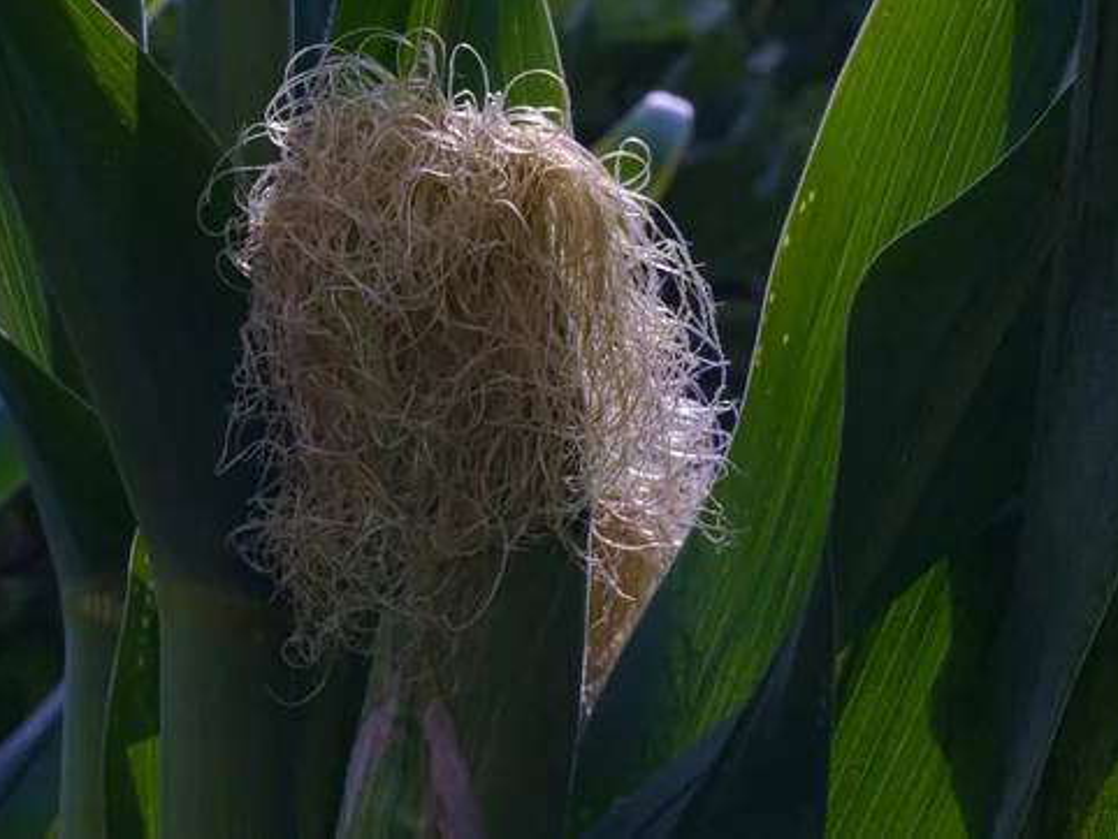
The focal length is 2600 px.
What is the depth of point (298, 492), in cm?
48.6
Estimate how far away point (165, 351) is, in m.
0.485
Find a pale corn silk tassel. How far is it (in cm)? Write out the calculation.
Pixel: (460, 353)
Edges: (372, 38), (590, 687)
Span in the image = sqrt((590 - 372)^2 + (687 - 38)^2) = 685 px
True span ≈ 12.5 cm
Distance from the camera = focal length * true span / span in the image = 2600 * 12.5 / 685 = 47.4 cm
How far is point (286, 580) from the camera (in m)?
0.479
